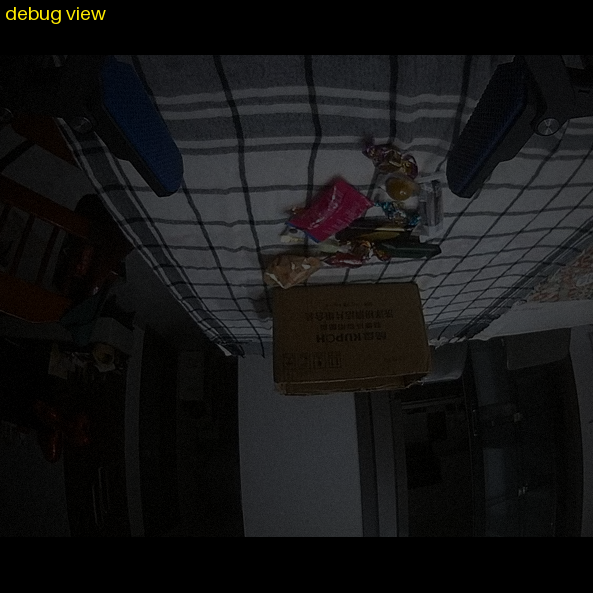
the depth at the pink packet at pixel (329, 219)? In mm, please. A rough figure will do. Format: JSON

{"value_mm": 309}

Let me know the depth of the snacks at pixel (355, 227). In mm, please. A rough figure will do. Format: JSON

{"value_mm": 345}

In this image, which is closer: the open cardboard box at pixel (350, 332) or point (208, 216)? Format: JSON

{"value": "point (208, 216)"}

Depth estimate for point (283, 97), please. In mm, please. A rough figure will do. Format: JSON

{"value_mm": 205}

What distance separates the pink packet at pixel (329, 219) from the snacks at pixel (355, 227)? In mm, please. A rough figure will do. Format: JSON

{"value_mm": 49}

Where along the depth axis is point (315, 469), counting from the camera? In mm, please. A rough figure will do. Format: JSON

{"value_mm": 1432}

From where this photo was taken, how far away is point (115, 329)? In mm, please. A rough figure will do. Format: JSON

{"value_mm": 2165}

